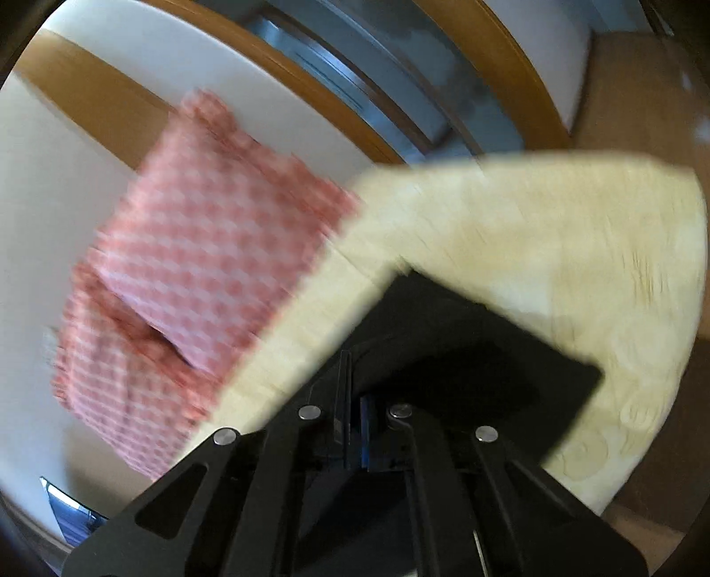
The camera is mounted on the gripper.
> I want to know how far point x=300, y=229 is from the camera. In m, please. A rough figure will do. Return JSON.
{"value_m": 0.43}
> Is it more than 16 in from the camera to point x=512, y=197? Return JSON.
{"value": false}
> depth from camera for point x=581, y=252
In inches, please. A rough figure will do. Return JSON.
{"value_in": 5}
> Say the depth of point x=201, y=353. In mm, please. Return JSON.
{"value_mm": 450}
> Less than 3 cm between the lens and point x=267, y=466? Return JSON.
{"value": false}
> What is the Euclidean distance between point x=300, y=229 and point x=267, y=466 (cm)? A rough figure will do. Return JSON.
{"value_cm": 41}
